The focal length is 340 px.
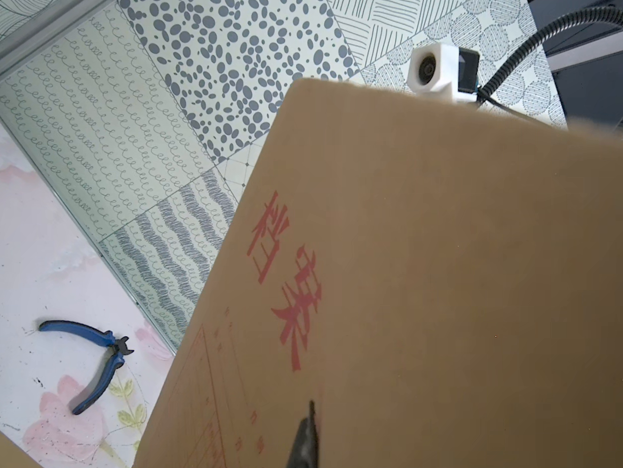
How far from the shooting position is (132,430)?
513 mm

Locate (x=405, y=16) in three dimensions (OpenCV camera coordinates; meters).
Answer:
(0.180, -0.386, 0.655)

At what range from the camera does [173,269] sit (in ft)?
2.450

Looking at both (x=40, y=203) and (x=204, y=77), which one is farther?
(x=204, y=77)

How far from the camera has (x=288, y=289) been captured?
119 millimetres

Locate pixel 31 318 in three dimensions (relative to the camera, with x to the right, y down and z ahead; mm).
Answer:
(-377, 107, 463)

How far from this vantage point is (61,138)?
68.5 cm

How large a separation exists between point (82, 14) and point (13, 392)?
23.41 inches

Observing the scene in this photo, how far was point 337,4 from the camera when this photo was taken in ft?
2.129

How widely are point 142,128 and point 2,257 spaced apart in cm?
32.2

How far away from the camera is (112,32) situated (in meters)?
0.650

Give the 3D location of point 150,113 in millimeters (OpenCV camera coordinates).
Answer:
(-315, -220, 680)

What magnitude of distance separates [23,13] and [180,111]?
271 millimetres

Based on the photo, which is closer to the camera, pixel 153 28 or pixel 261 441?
pixel 261 441

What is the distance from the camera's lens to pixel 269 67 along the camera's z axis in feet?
2.192

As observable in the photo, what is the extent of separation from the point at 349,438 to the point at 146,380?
2.062ft

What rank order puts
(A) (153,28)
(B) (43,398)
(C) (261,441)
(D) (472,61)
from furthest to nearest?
(A) (153,28) > (B) (43,398) > (D) (472,61) > (C) (261,441)

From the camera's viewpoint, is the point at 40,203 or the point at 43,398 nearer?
the point at 43,398

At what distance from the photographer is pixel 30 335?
44.9 centimetres

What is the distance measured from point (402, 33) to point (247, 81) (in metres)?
0.311

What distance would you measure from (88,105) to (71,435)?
54.6cm

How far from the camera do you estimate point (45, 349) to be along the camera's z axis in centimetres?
45.8

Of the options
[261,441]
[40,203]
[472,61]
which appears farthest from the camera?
[40,203]
